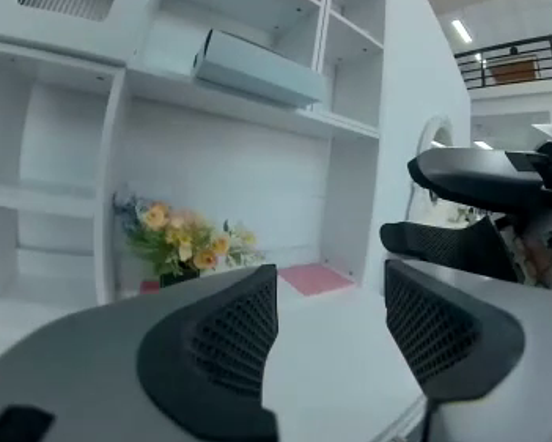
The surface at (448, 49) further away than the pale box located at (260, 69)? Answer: Yes
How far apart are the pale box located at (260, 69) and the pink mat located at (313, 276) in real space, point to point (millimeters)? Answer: 687 millimetres
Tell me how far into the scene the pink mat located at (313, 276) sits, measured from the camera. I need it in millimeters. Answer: 851 millimetres
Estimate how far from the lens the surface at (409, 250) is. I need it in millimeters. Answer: 162 millimetres
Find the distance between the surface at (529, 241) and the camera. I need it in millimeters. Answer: 110 millimetres
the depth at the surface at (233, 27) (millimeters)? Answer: 598 millimetres
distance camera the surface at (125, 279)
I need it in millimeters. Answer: 635 millimetres
